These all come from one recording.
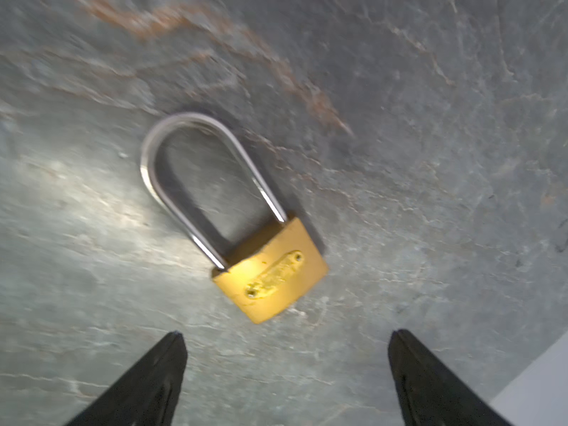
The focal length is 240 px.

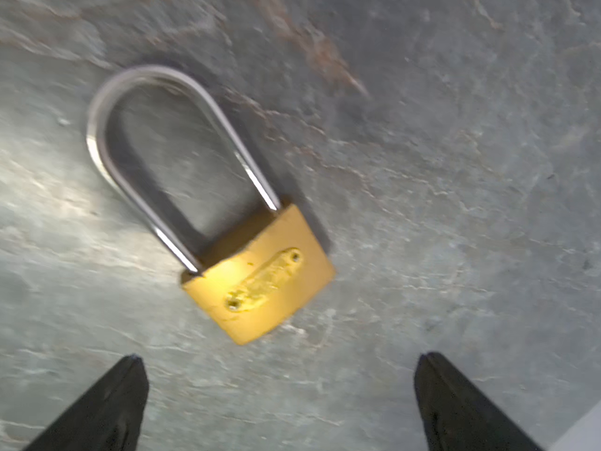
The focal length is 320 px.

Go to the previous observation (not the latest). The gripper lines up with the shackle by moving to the left.
